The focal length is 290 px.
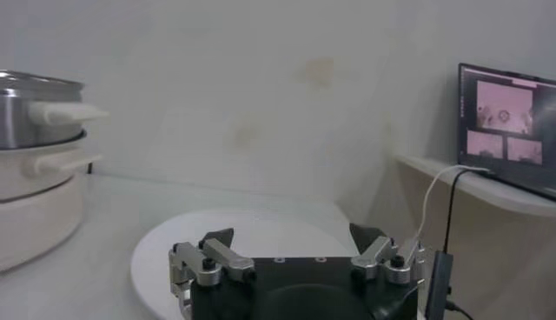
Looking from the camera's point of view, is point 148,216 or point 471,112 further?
point 471,112

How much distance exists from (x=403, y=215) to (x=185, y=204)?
0.583 m

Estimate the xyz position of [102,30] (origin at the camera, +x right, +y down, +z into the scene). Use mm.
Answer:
(-387, -292, 615)

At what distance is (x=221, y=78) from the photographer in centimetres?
67.0

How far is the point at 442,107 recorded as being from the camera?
74.5cm

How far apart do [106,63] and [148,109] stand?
129mm

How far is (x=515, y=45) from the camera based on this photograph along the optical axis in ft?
2.394

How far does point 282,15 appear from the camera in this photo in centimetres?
65.2

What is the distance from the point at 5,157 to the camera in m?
0.298

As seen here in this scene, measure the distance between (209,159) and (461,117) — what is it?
0.617m

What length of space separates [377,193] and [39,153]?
2.335 feet

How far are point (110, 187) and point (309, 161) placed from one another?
0.467 m

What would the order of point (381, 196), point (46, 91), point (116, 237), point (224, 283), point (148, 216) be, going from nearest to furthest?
point (224, 283) → point (46, 91) → point (116, 237) → point (148, 216) → point (381, 196)

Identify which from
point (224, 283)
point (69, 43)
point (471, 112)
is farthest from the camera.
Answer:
point (471, 112)

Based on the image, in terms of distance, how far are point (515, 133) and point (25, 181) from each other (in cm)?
94.6

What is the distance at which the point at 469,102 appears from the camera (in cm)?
68.7

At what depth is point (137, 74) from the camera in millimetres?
646

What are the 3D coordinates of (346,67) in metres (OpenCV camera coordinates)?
(0.161, -0.238, 0.695)

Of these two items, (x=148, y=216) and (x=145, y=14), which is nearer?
(x=148, y=216)

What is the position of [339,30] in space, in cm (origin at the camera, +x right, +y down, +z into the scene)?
(14.0, -32.0, 67.4)

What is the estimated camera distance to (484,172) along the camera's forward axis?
0.569 m

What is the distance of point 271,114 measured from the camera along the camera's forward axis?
0.701 m
